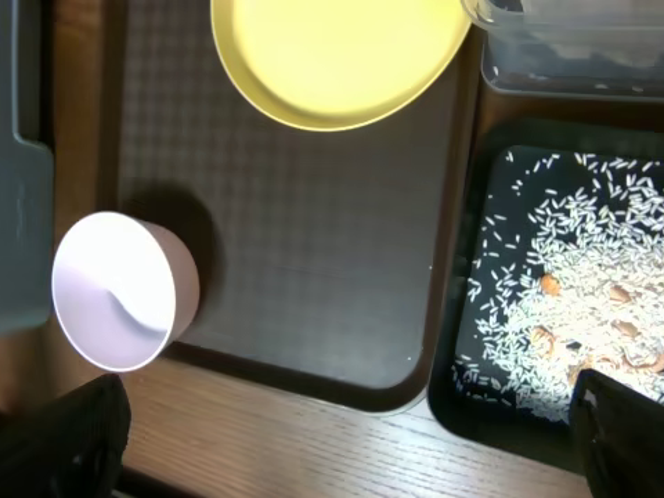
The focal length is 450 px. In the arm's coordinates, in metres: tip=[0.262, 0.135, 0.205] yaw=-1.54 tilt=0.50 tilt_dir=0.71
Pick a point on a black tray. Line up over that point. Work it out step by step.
Black tray: at (311, 215)
Spot straight below the gripper: (445, 289)
Error right in the image: about -0.097 m
Error up in the image: about 0.048 m
Image right, in the arm's axes = (cos(yaw), sin(yaw)) = (cos(-1.54), sin(-1.54)) = (0.031, -1.000)
Image up, in the arm's axes = (-sin(yaw), cos(yaw)) = (1.000, 0.031)
Move = error right * image right + error up * image up = -0.097 * (0.031, -1.000) + 0.048 * (1.000, 0.031) = (0.045, 0.098) m
Target = tip + move = (0.262, 0.135) + (0.045, 0.098) = (0.307, 0.233) m
Length of the move = sqrt(0.045^2 + 0.098^2) = 0.108 m
Lined up before the move (within 0.02 m)? 0.108 >= 0.02, so no
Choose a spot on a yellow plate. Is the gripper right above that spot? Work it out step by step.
Yellow plate: at (331, 61)
Spot straight below the gripper: (445, 289)
Error right in the image: about -0.080 m
Error up in the image: about 0.154 m
Image right, in the arm's axes = (cos(yaw), sin(yaw)) = (cos(-1.54), sin(-1.54)) = (0.031, -1.000)
Image up, in the arm's axes = (-sin(yaw), cos(yaw)) = (1.000, 0.031)
Move = error right * image right + error up * image up = -0.080 * (0.031, -1.000) + 0.154 * (1.000, 0.031) = (0.152, 0.085) m
Target = tip + move = (0.262, 0.135) + (0.152, 0.085) = (0.414, 0.220) m
Length of the move = sqrt(0.152^2 + 0.085^2) = 0.174 m
Lined up (within 0.02 m)? 0.174 >= 0.02, so no
